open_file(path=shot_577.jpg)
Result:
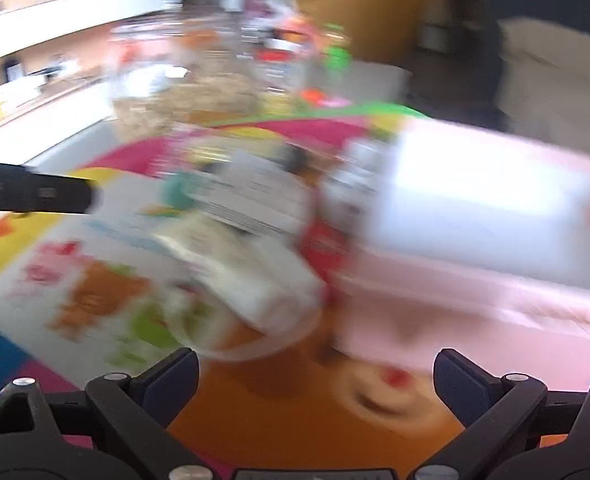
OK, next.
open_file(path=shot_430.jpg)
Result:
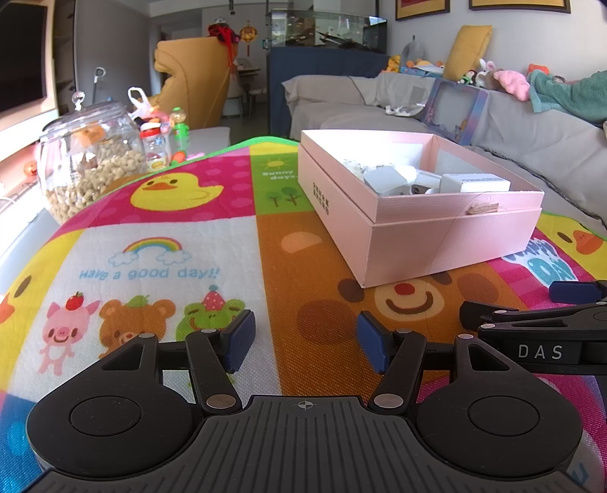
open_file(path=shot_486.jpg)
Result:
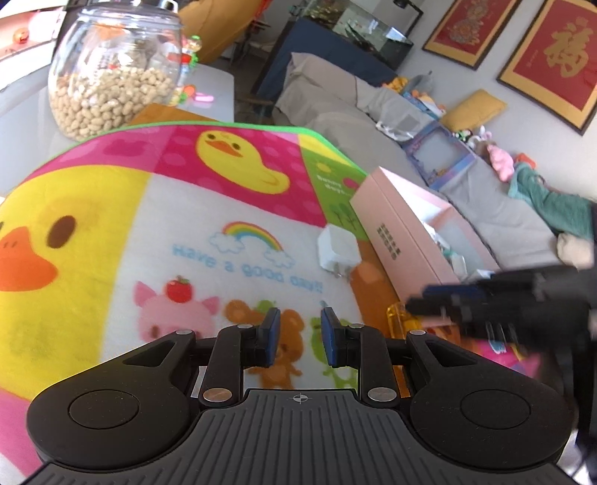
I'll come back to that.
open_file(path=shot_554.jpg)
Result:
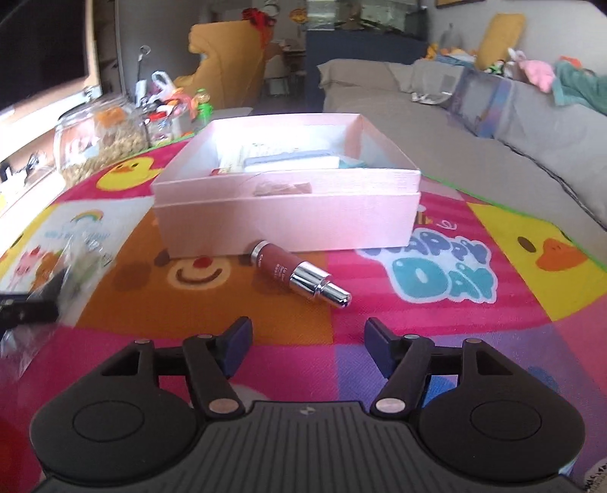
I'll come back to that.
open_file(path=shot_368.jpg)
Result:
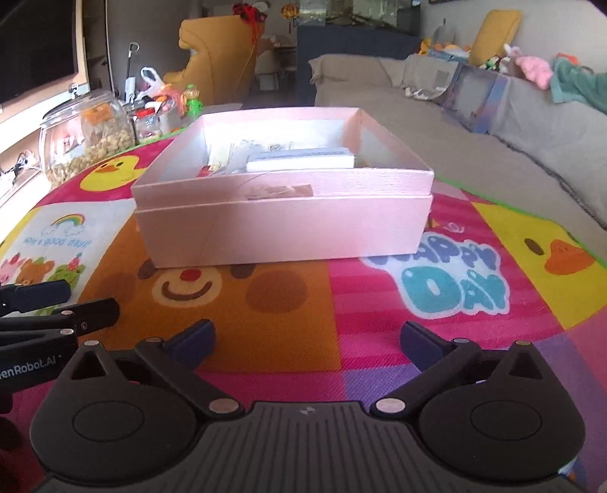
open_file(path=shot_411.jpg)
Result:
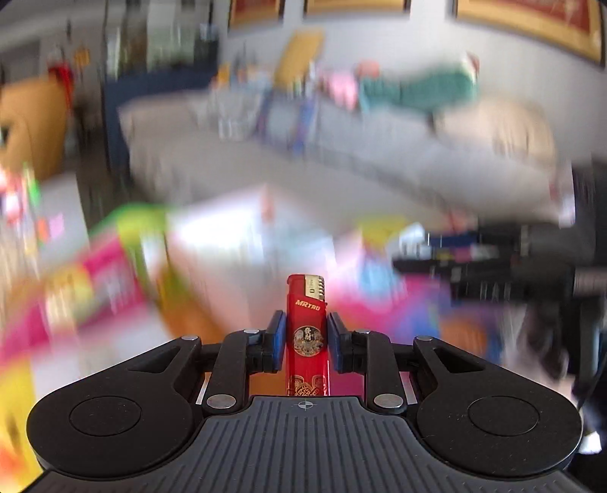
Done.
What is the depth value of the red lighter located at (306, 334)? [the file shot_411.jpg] About 13.1 cm.
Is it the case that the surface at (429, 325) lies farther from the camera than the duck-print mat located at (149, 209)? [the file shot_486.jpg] Yes.
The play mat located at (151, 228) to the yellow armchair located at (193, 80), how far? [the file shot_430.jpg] About 181.3 cm.
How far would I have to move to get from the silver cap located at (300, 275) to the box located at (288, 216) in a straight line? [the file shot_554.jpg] About 4.8 cm.
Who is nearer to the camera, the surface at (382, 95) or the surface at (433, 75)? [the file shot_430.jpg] The surface at (433, 75).
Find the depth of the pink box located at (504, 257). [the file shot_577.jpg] About 27.4 cm.
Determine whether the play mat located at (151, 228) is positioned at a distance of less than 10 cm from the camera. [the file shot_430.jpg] No.
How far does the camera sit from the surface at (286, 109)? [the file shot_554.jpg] About 287.9 cm.
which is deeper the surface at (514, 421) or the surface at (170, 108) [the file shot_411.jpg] The surface at (170, 108).
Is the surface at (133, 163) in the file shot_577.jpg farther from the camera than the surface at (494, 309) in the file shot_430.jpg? Yes.
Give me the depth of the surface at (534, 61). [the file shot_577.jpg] About 157.8 cm.
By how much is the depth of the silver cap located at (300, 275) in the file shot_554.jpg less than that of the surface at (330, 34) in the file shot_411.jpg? 106.6 cm.
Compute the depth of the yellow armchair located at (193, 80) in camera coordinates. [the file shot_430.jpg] About 155.4 cm.
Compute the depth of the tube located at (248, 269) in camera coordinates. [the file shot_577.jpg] About 27.4 cm.
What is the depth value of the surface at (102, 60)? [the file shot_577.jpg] About 231.1 cm.
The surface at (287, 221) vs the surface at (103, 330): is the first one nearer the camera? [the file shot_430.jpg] No.
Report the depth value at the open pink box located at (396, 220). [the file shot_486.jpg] About 30.4 cm.
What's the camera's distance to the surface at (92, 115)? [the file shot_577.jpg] About 208.7 cm.
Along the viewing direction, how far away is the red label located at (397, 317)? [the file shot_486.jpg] About 24.3 cm.
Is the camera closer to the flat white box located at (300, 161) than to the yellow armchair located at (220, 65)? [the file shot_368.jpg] Yes.
